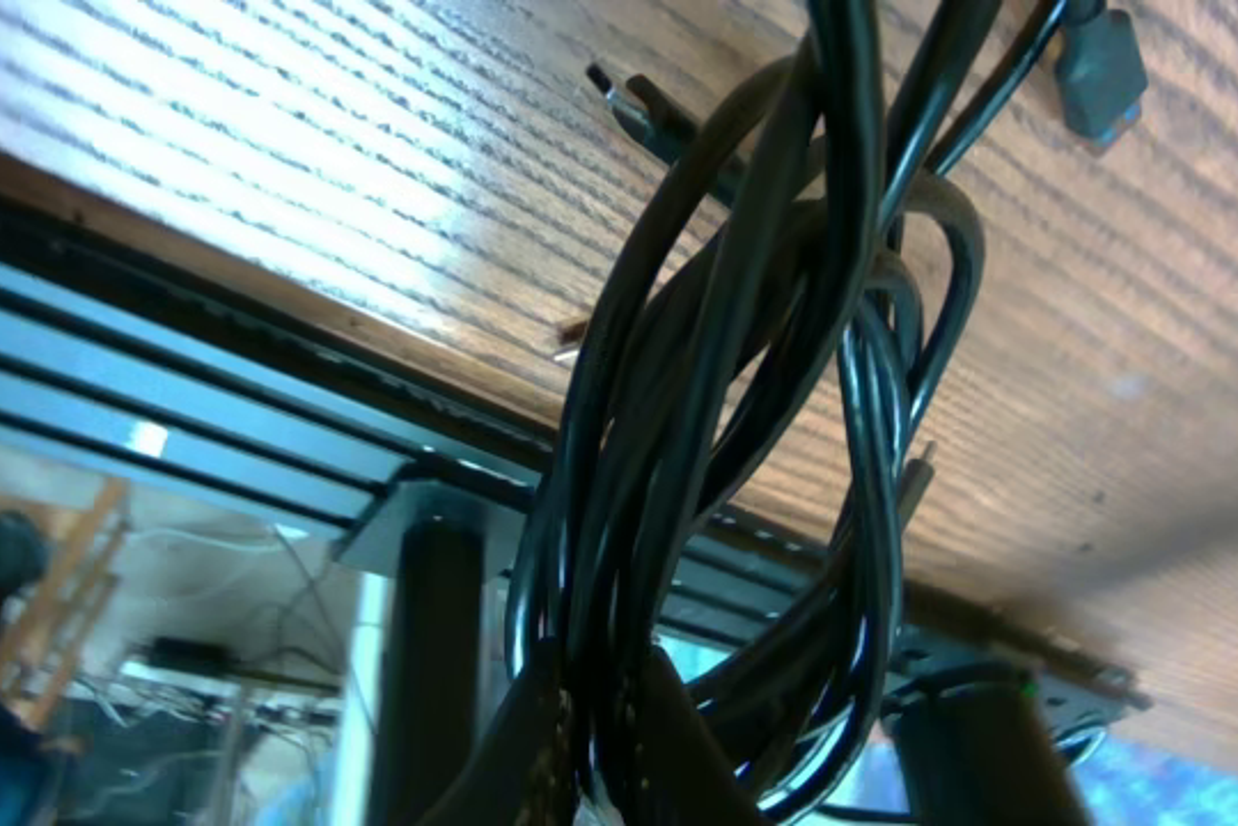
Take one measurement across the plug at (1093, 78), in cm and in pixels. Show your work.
True size ~ 1.7 cm
Opposite edges: (1060, 86), (1145, 68)
Size in pixels = sqrt((1145 - 1060)**2 + (86 - 68)**2) = 87 px
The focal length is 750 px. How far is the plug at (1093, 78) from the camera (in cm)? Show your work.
Distance from the camera = focal length * true size / size in pixels = 750 * 1.7 / 87 = 14.7 cm
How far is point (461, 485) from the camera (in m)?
0.207
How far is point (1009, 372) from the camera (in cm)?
22.2
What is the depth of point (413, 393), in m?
0.201
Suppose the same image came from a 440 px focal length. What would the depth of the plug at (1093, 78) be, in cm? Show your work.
Distance from the camera = focal length * true size / size in pixels = 440 * 1.7 / 87 = 8.6 cm
